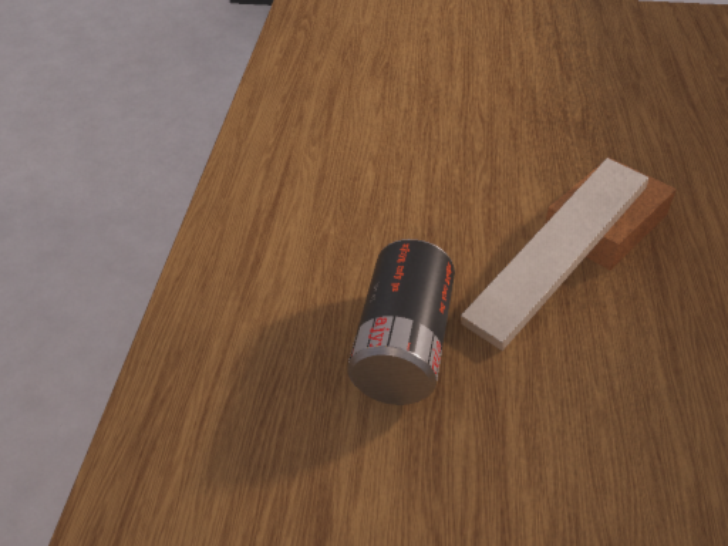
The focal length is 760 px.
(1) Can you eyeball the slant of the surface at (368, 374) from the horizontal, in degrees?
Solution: 90°
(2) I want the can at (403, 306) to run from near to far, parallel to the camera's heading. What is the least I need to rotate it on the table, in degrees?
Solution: 11°
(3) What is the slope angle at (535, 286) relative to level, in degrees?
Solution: 13°
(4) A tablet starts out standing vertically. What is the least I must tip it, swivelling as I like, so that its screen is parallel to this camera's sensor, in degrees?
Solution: 45°
